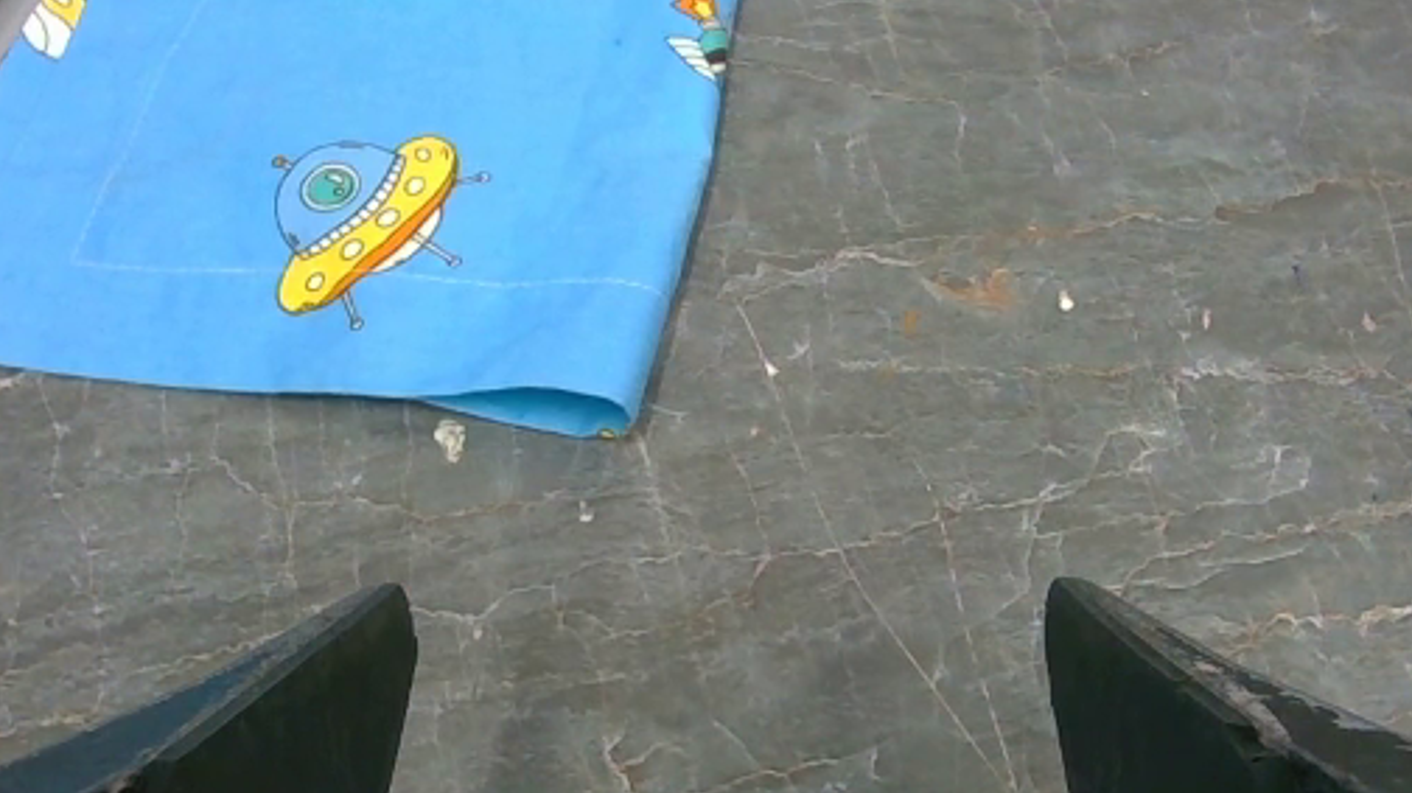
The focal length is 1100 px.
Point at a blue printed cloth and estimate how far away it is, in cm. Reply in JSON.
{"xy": [390, 77], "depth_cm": 27.2}
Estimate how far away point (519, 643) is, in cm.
21.0
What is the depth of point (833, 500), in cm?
22.8
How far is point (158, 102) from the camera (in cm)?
26.9
